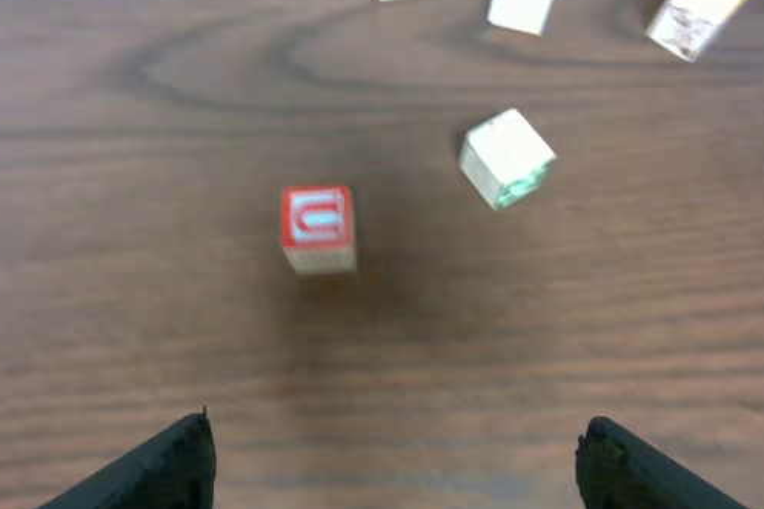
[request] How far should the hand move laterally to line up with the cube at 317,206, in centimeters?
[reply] left 3.6 centimeters
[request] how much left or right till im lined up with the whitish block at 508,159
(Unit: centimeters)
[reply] right 5.3 centimeters
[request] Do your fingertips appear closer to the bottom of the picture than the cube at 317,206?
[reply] yes
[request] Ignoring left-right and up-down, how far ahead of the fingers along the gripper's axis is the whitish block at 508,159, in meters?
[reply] 0.164 meters
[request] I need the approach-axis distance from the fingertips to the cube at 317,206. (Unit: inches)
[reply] 5.6 inches
